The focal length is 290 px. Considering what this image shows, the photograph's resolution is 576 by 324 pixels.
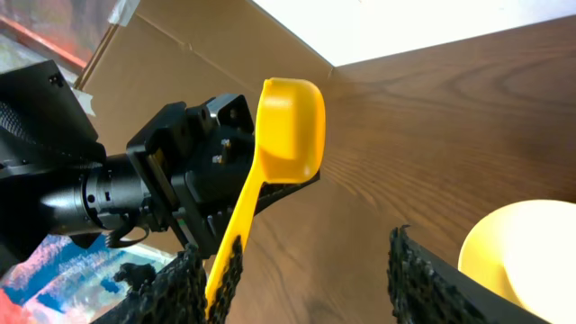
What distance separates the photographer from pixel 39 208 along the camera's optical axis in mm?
204

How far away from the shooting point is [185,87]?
34.25 inches

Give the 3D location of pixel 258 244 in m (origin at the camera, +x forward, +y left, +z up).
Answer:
(0.821, 0.074, -0.236)

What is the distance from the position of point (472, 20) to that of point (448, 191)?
1.008 feet

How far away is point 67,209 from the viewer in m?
0.201

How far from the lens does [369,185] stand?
1.830 ft

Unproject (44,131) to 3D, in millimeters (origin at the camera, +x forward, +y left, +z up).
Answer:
(181, 150, 18)

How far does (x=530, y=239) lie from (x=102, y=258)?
1.041m

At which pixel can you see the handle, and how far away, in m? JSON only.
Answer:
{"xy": [236, 224], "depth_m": 0.106}

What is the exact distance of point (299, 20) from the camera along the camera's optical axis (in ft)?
2.797

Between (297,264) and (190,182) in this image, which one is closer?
(190,182)

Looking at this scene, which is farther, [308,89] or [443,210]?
[443,210]

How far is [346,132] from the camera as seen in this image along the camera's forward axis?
72.2cm

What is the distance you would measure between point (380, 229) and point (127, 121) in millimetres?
751

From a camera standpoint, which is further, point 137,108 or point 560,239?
point 137,108

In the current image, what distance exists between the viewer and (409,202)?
45.9cm

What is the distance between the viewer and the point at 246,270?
2.644 ft

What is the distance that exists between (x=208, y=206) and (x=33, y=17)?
0.893m
